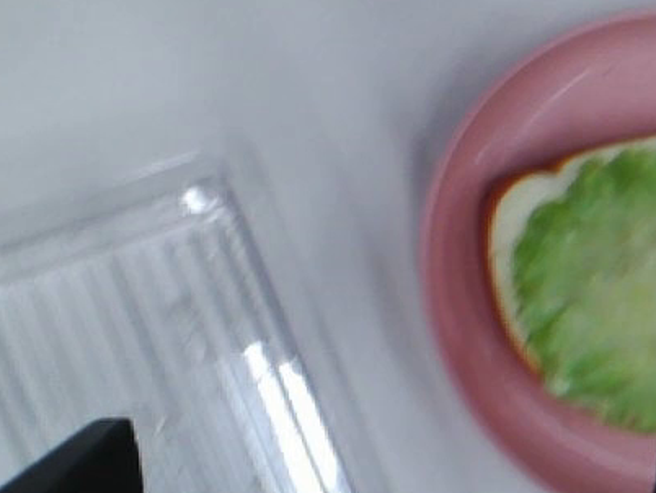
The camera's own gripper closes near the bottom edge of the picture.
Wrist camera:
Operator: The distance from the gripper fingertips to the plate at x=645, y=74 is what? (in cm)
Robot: 25.5cm
